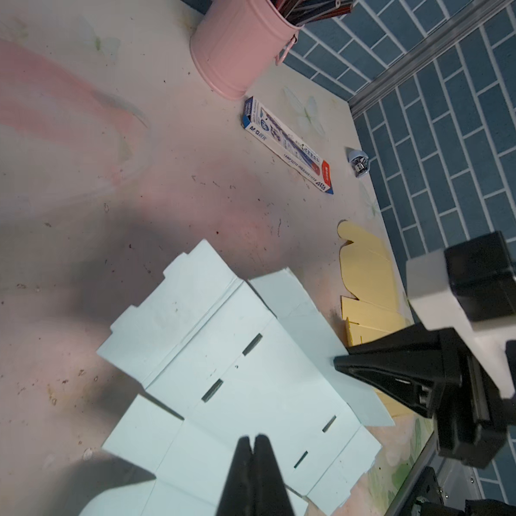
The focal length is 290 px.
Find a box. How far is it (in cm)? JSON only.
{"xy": [260, 122], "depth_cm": 41.8}
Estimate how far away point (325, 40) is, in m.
0.554
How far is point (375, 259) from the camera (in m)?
0.585
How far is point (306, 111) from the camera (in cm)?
55.3
